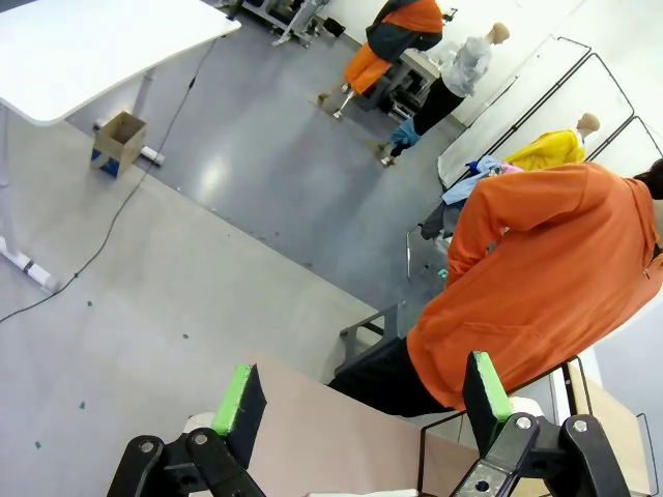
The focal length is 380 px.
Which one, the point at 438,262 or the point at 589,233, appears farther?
the point at 438,262

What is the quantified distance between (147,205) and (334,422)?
1.617 metres

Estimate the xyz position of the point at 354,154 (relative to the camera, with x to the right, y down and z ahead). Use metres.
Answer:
(0.215, -0.958, 3.508)

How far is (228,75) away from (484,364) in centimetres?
357.2

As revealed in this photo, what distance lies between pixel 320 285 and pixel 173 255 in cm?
87.9

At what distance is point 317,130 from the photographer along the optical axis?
3.375 m

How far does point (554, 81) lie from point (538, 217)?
11.932ft

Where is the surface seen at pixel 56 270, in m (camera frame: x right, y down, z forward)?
(-1.167, 0.068, 1.285)

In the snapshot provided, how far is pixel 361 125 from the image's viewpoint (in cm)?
402.2

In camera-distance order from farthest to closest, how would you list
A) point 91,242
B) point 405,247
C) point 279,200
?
point 405,247
point 279,200
point 91,242

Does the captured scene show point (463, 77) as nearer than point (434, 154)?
Yes

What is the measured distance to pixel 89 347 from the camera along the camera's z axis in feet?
4.002

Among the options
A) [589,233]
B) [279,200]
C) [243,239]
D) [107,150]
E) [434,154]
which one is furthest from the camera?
[434,154]

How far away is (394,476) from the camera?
598 millimetres

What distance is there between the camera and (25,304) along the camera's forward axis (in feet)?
3.682

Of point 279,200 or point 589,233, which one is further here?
point 279,200

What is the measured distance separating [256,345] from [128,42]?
1389 mm

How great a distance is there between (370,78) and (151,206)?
2.667m

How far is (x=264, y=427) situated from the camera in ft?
1.753

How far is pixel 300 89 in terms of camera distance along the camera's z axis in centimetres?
373.6

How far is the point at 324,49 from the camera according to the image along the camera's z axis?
5219mm

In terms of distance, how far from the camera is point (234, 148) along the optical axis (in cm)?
251.5

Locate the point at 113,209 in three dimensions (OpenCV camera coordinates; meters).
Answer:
(-1.086, -0.224, 1.636)
